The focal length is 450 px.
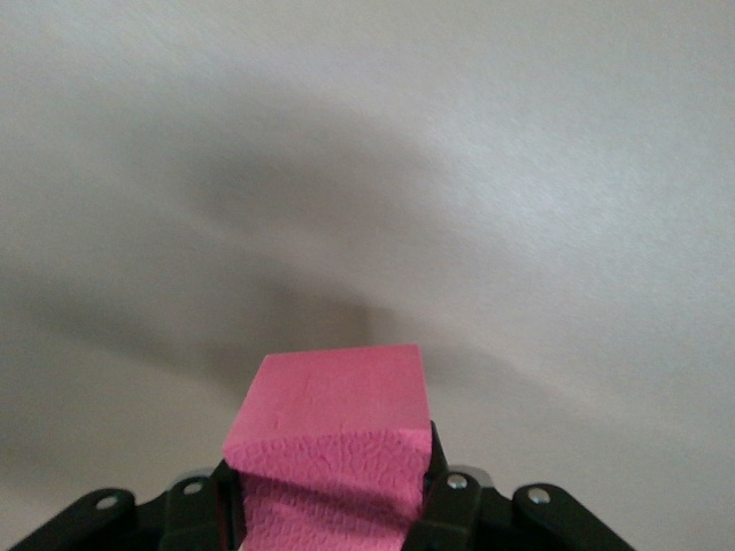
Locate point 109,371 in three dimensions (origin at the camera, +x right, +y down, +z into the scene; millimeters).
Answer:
(-139, 50, 236)

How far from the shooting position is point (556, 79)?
0.601 feet

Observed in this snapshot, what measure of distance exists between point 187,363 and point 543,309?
180mm

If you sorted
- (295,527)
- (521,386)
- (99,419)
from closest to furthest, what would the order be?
1. (295,527)
2. (521,386)
3. (99,419)

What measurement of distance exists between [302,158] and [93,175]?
0.103 m

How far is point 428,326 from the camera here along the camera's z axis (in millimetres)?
214

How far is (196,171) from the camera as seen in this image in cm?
20.6

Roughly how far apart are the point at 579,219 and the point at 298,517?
6.40 inches

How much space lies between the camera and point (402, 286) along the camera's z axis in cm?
21.0

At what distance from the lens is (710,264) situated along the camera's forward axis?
0.195 meters

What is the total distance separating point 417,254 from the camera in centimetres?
20.6

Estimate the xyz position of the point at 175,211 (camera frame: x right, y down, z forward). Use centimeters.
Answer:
(-9.3, -3.1, 21.2)

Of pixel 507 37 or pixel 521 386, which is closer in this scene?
pixel 507 37

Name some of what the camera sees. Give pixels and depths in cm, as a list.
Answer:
- gripped red block (331, 441): 11.6 cm

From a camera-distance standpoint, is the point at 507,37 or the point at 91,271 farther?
the point at 91,271

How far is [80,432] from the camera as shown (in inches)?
9.71

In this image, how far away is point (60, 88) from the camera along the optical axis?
203mm

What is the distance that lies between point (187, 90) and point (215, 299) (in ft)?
0.320
